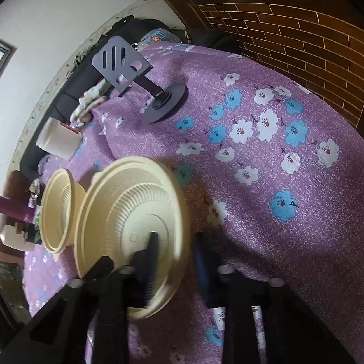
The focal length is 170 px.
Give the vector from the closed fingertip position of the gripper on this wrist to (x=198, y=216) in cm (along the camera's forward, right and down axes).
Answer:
(0.4, 1.7, -1.8)

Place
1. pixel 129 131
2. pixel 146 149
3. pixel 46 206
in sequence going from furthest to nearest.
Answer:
pixel 46 206, pixel 129 131, pixel 146 149

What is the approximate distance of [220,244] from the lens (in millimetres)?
116

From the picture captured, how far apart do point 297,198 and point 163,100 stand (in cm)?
20.5

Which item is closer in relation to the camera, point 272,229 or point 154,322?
point 272,229

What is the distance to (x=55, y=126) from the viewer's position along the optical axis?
31.5 centimetres

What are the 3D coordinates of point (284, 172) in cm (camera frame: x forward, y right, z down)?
(11.7, 8.0, -0.9)

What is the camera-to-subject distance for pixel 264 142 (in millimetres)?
132

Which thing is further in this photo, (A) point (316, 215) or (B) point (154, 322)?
(B) point (154, 322)

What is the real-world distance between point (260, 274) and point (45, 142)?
45.9 cm

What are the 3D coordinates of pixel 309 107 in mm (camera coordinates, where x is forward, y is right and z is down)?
(109, 109, -65)

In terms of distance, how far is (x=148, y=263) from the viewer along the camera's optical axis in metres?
0.087

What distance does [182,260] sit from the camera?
0.094 metres

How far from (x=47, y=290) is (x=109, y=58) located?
49.6cm

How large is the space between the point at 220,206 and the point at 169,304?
0.102 m

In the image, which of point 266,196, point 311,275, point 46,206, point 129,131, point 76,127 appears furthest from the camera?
point 76,127

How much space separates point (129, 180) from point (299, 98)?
0.188 metres

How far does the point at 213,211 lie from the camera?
0.123 metres

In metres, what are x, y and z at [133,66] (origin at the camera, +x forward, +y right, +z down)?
(0.184, -0.061, -0.153)

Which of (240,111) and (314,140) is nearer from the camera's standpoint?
(314,140)

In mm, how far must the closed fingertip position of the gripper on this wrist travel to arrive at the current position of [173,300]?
61

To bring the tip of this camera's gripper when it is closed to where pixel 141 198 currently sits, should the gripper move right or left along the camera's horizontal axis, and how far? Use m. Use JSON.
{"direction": "left", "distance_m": 0.039}

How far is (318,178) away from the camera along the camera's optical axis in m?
0.095

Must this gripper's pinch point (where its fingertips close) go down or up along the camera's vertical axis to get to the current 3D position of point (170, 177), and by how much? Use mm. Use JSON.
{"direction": "up", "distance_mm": 48}

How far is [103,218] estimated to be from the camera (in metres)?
0.182

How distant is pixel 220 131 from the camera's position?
0.169 meters

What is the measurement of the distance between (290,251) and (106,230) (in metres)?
0.187
